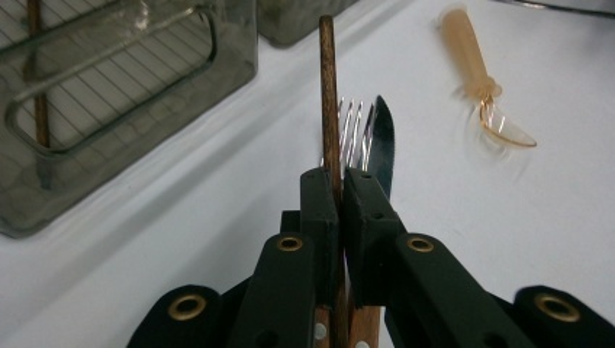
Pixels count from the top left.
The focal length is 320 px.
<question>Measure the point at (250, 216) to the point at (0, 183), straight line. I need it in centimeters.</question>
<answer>About 9.3 cm.</answer>
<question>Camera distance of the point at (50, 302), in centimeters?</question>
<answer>The camera is 12.7 cm from the point at (50, 302).</answer>
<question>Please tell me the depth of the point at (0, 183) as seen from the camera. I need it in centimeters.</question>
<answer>Roughly 11.1 cm.</answer>
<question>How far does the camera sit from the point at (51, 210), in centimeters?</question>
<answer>Its depth is about 13.6 cm.</answer>
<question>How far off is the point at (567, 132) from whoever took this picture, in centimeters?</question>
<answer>Maybe 20.9 cm.</answer>
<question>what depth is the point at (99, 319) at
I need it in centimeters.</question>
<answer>It's about 12.6 cm away.</answer>
